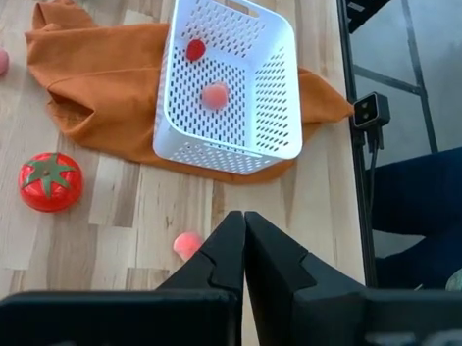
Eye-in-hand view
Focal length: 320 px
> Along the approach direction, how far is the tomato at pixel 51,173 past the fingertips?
Roughly 0.161m.
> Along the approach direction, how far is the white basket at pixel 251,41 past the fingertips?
Roughly 0.358m.
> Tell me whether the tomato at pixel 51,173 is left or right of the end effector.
left
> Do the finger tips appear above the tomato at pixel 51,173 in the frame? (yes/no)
No.
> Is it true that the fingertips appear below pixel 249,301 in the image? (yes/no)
No.
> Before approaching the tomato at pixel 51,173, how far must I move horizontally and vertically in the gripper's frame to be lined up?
Left by 0.157m and down by 0.040m.
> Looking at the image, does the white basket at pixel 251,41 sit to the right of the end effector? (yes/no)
yes
